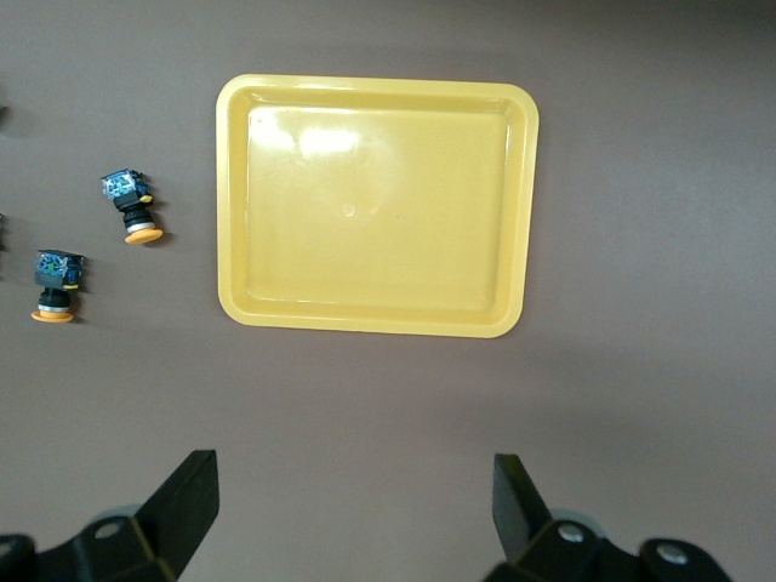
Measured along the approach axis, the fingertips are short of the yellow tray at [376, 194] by 37.8 centimeters.
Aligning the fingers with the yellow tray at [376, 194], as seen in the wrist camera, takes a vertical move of 12.7 centimeters up.
